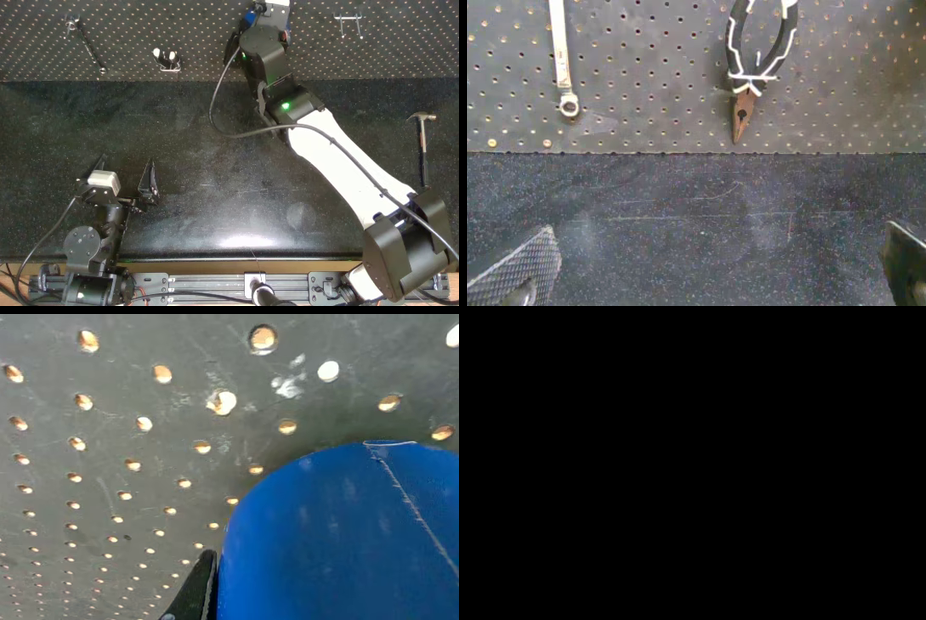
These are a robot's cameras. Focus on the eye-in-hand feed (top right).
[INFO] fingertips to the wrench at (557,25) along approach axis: 22.1 cm
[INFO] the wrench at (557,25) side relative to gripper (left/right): Left
